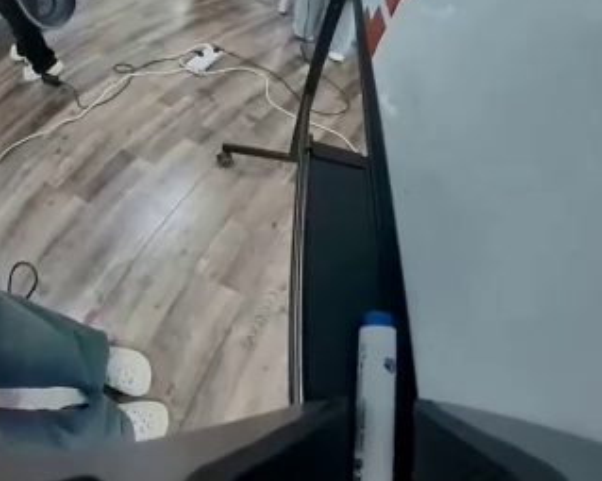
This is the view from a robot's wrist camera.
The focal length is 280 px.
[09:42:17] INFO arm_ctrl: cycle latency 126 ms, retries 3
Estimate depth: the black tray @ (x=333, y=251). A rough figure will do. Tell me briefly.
Roughly 6 in.
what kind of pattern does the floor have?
it has a wood-grain plank pattern in mixed brown and greyish tones.
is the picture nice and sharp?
no, it's rather soft and a bit blurry, without much fine detail.
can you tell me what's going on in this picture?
it's a downward view of a white marker with a blue end on the dark ledge of a whiteboard, with a wood-look floor, cables and people's legs and shoes off to the side.
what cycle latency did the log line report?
126 ms
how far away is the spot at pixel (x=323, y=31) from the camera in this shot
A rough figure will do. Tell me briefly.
That's 30 in.
